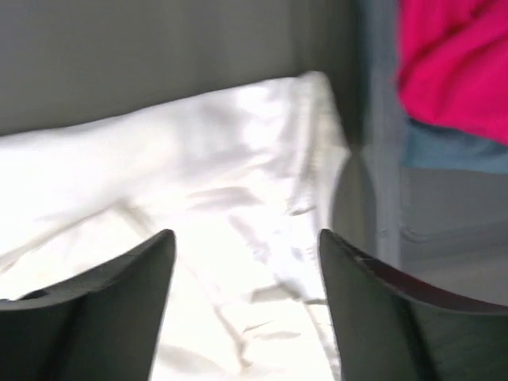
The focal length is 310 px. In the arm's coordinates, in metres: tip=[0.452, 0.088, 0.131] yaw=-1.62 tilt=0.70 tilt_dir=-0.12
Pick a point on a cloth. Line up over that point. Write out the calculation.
Cloth: at (434, 147)
Spot straight below the gripper: (239, 195)
Offset right in the image ≈ 0.157 m
Offset up in the image ≈ 0.040 m
Image right, in the arm's axes = (cos(yaw), sin(yaw)) = (cos(-1.62), sin(-1.62)) = (-0.049, -0.999)
Image up, in the arm's axes = (-sin(yaw), cos(yaw)) = (0.999, -0.049)
Move = offset right · image right + offset up · image up = 0.157 · (-0.049, -0.999) + 0.040 · (0.999, -0.049) = (0.032, -0.159) m
New position = tip + move = (0.452, 0.088) + (0.032, -0.159) = (0.484, -0.071) m
Length of the move = √(0.032² + (-0.159)²) = 0.162 m
Lined up before the move (within 0.02 m)? 0.162 ≥ 0.02, so no
